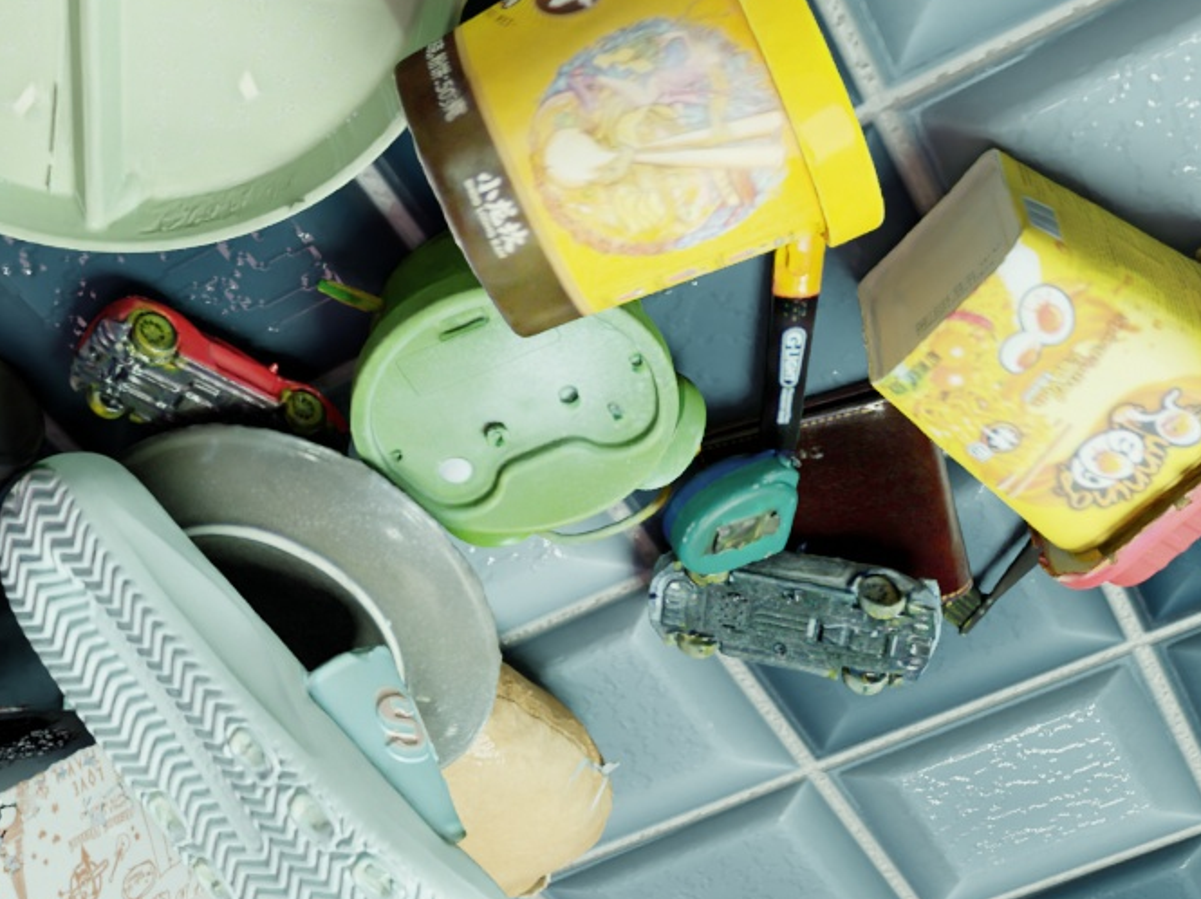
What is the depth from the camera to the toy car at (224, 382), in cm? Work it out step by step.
Edges: (70, 366), (348, 425)
True size across the line of sight ≈ 10.5 cm
Size in pixels = sqrt((348 - 70)^2 + (425 - 366)^2) = 284 px
Focal length ≈ 1660 px
Distance from the camera = focal length * true size / size in pixels = 1660 * 10.5 / 284 = 61.4 cm
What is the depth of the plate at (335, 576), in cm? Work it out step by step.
Edges: (150, 436), (467, 751)
True size across the line of sight ≈ 17.0 cm
Size in pixels = sqrt((467 - 150)^2 + (751 - 436)^2) = 447 px
Distance from the camera = focal length * true size / size in pixels = 1660 * 17.0 / 447 = 63.1 cm
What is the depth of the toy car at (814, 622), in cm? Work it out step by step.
Edges: (651, 578), (936, 645)
True size across the line of sight ≈ 12.2 cm
Size in pixels = sqrt((936 - 651)^2 + (645 - 578)^2) = 293 px
Distance from the camera = focal length * true size / size in pixels = 1660 * 12.2 / 293 = 69.1 cm
